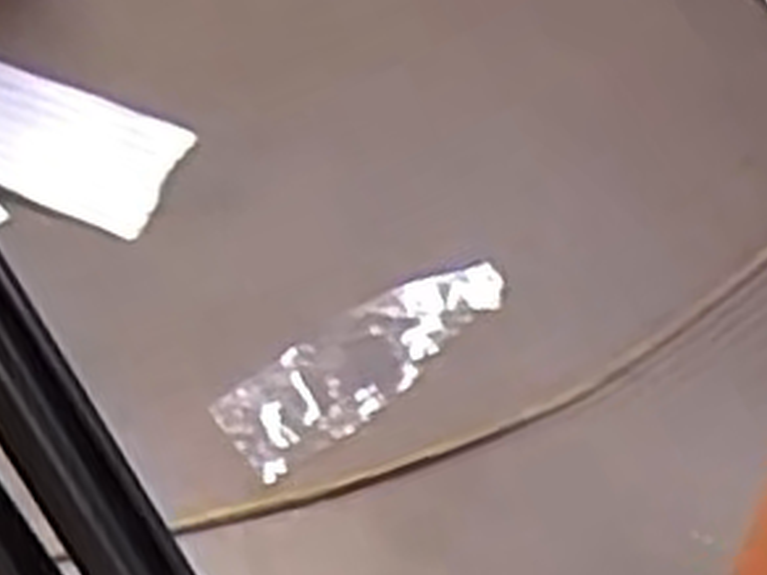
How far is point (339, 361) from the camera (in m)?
1.285
